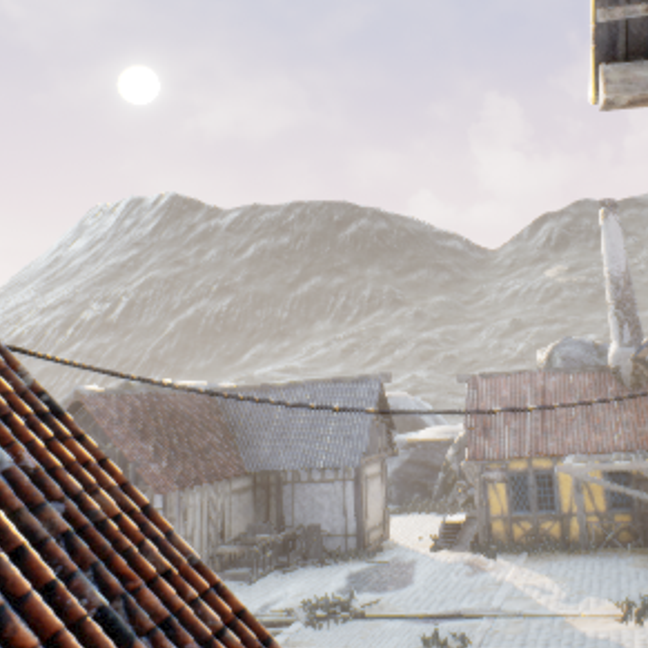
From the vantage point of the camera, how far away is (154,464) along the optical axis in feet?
79.8

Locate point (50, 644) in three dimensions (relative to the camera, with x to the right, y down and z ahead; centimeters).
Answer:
(-109, 127, 355)

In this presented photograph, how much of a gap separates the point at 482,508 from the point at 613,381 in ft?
21.5

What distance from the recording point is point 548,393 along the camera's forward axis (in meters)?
26.7

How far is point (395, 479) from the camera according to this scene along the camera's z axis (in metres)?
39.2

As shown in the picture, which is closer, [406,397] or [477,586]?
[477,586]

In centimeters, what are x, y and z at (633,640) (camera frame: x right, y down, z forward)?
(658, 638, 1570)

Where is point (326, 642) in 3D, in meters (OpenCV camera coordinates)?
(0.30, 6.89, 18.18)

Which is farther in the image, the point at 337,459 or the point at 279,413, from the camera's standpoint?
the point at 279,413

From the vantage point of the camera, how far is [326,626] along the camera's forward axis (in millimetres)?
19384

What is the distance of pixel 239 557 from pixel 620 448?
43.9ft

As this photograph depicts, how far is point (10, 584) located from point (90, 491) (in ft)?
3.86

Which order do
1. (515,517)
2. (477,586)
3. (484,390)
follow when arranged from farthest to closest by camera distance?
(484,390) > (515,517) > (477,586)

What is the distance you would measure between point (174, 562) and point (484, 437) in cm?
2258

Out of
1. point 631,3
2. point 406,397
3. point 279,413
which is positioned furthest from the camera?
point 406,397

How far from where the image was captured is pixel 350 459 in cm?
2691

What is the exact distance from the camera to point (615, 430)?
24515 mm

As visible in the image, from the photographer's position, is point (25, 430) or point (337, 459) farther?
point (337, 459)

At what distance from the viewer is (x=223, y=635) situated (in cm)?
456

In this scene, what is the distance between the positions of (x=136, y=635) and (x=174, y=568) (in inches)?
26.2

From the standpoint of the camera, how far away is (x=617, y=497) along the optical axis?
956 inches

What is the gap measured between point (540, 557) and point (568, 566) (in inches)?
63.3

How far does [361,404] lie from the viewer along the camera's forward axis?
28491 mm
